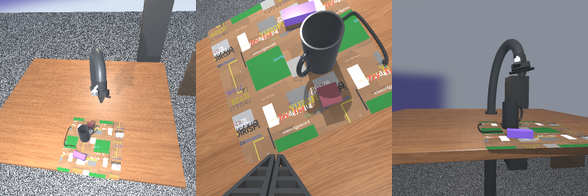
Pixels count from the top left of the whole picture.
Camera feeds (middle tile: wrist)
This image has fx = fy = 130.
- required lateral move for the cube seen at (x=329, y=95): right
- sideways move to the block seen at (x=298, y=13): 2.3 cm right
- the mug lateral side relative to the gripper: right
